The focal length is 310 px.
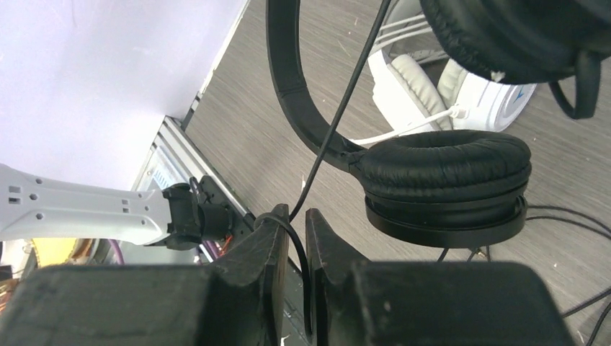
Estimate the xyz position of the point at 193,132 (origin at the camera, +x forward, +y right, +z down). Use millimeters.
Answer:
(644, -224, -92)

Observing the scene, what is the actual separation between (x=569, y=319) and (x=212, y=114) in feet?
1.933

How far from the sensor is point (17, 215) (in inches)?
11.09

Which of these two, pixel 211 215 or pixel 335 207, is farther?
pixel 211 215

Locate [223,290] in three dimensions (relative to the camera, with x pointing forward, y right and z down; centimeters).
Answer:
(4.2, -1.1, 1.5)

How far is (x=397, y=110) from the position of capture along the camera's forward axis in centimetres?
29.6

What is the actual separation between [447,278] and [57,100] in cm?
70.8

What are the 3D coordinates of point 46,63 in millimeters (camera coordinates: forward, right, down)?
(513, -425, -188)

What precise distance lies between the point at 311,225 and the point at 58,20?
602mm

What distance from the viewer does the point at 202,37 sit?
65.0 cm

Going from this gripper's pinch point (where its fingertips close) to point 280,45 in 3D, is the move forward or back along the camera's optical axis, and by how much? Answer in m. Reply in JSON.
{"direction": "forward", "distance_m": 0.041}

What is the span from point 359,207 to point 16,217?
360 mm

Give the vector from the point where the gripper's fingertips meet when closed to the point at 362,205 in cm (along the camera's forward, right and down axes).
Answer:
(26.0, 8.3, 2.0)

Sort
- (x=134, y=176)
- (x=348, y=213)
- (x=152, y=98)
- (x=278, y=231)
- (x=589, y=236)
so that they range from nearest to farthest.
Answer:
1. (x=278, y=231)
2. (x=589, y=236)
3. (x=348, y=213)
4. (x=152, y=98)
5. (x=134, y=176)

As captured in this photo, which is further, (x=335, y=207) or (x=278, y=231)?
(x=335, y=207)

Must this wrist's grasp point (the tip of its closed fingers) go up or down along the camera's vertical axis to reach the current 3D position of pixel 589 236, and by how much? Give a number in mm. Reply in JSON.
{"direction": "down", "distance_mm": 35}

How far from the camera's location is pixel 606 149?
0.277 m

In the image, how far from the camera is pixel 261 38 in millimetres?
551

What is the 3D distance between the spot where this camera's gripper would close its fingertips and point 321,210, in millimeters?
299

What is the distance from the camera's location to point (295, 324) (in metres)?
0.449

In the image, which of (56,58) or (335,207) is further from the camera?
(56,58)

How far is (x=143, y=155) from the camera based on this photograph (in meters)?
0.732

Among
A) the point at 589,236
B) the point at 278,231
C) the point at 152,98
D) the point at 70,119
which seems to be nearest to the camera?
the point at 278,231

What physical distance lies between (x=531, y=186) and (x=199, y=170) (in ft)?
1.738

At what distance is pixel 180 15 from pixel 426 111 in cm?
53.2

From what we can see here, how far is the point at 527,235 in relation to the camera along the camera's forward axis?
30.4 centimetres

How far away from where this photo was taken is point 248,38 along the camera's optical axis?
57.1 centimetres
